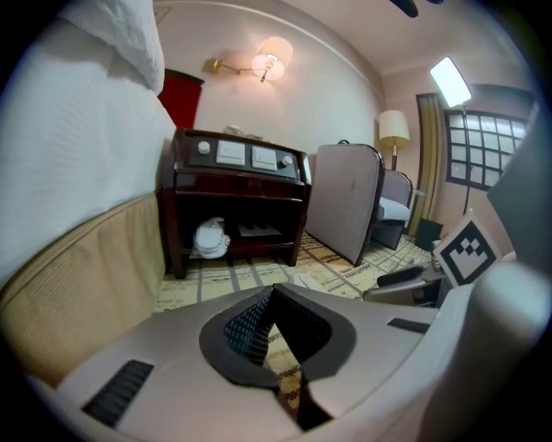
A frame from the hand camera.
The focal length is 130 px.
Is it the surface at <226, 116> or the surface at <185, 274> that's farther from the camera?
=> the surface at <226, 116>
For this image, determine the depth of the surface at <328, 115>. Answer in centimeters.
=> 100.2 centimeters
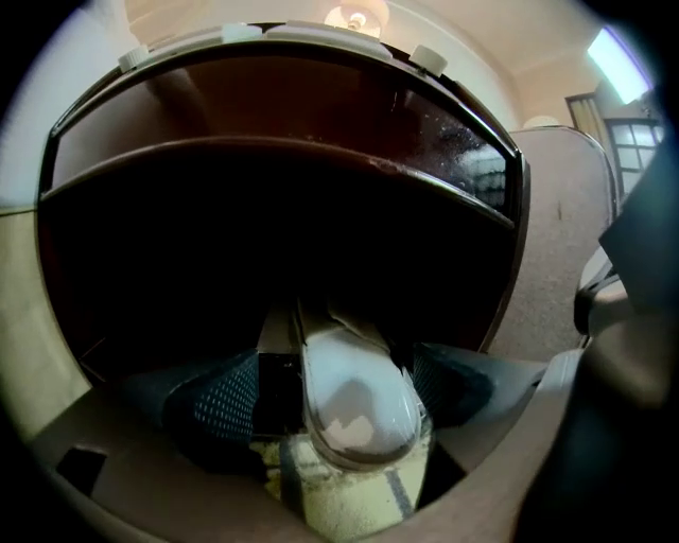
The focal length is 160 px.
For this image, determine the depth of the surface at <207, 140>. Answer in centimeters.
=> 4.6 centimeters
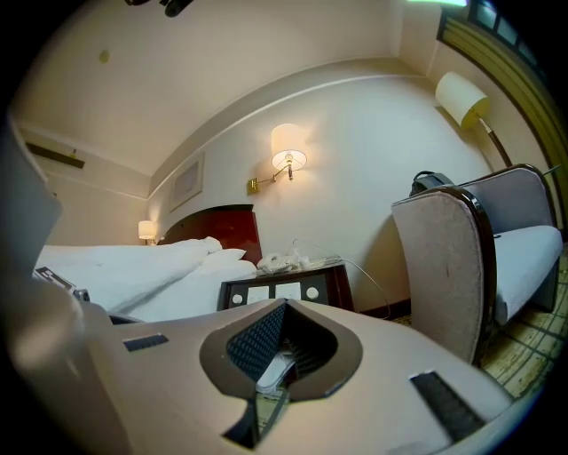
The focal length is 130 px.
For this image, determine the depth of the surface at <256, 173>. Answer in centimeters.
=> 109.9 centimeters
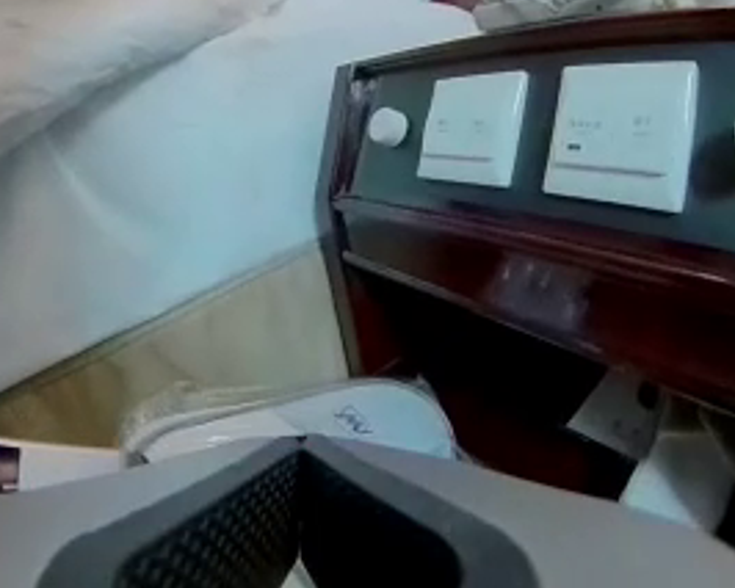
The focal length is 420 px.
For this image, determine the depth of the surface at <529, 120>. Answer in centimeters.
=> 27.5 centimeters
